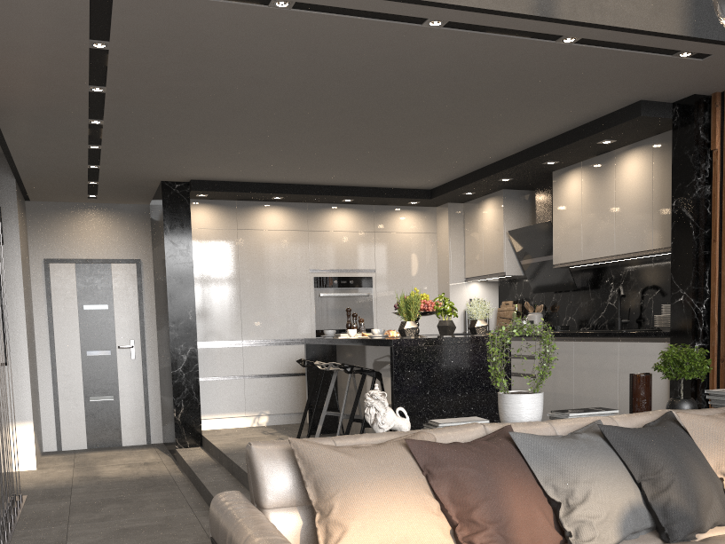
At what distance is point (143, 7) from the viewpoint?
3666mm

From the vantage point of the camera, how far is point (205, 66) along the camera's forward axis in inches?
174

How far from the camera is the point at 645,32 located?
406cm

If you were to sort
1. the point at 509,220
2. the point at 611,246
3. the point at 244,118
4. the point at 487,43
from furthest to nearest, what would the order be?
1. the point at 509,220
2. the point at 611,246
3. the point at 244,118
4. the point at 487,43

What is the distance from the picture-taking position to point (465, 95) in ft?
16.6

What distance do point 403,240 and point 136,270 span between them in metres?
2.95

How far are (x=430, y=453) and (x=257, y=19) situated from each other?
220cm

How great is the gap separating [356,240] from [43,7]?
16.7ft

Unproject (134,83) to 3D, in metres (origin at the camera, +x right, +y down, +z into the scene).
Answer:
(-1.29, -1.05, 4.71)

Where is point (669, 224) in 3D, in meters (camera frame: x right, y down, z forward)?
(2.17, -0.33, 5.55)

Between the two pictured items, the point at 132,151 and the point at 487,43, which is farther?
the point at 132,151

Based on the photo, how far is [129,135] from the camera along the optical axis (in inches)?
230

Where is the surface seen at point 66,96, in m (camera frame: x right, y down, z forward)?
(-1.75, -1.02, 4.91)

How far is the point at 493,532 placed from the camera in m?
2.58

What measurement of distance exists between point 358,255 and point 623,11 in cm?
480

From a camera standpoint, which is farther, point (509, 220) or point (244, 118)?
point (509, 220)

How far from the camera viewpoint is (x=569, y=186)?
674cm

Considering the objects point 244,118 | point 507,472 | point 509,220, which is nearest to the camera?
point 507,472

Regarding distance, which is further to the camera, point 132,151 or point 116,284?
point 116,284

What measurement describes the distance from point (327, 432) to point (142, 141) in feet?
9.89

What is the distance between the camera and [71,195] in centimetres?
821

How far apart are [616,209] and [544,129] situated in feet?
2.83

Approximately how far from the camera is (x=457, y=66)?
4.51 m
